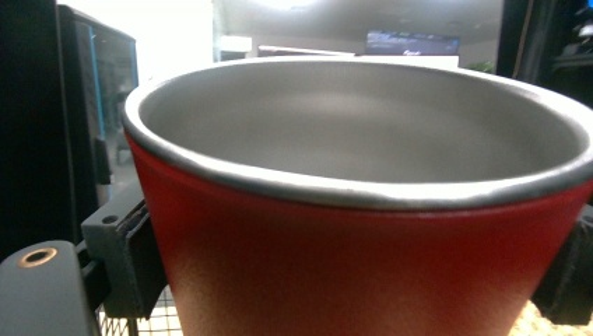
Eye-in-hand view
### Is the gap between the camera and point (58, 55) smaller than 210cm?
Yes.

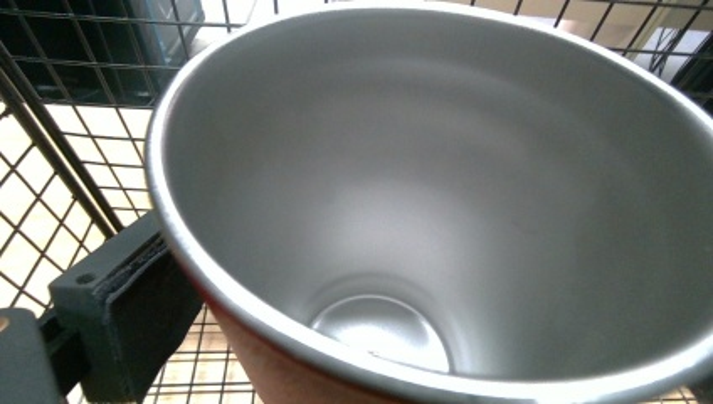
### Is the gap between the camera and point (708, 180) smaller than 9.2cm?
Yes.

